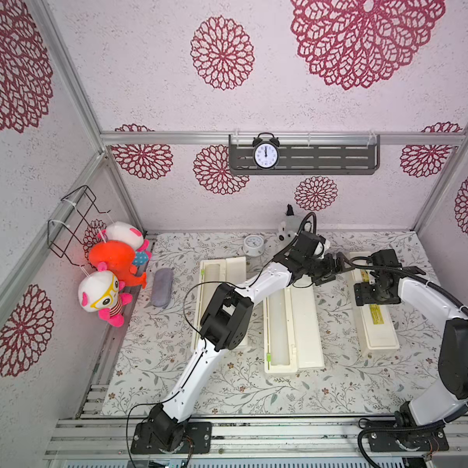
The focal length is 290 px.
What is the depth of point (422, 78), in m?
0.836
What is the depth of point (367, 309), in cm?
88.5
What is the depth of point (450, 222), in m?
1.072
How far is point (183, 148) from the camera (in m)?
0.991
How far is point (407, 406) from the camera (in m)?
0.673
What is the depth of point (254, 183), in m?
1.118
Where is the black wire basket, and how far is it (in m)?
(67, 227), 0.765 m
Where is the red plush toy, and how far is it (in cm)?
(117, 256), 88.8 cm
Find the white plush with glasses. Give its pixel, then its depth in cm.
(98, 291), 81.3 cm
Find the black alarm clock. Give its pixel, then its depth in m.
(266, 151), 0.915 m
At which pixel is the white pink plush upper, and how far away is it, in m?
(117, 230), 0.959 m
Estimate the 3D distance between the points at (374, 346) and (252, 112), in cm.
79.1
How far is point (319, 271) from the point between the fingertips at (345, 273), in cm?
12.3
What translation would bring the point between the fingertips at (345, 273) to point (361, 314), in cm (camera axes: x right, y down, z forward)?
3.0, 12.2, -6.6
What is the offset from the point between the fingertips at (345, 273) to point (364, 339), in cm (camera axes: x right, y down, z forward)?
2.8, 18.6, -10.2
